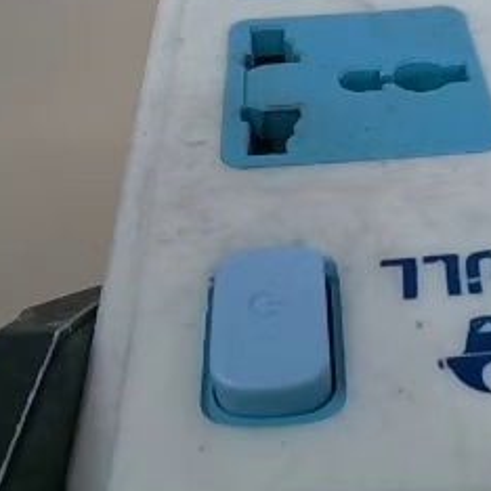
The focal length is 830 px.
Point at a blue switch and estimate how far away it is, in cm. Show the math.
Location: (269, 343)
Endpoints: (208, 334), (330, 334)
Size in the image = 330 - 208 = 122 px
Real size ≈ 1.1 cm
Depth = focal length × real size / size in the image = 830 × 1.1 / 122 = 7.5 cm
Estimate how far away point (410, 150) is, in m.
0.090
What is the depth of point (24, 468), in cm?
6.3
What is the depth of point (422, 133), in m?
0.093
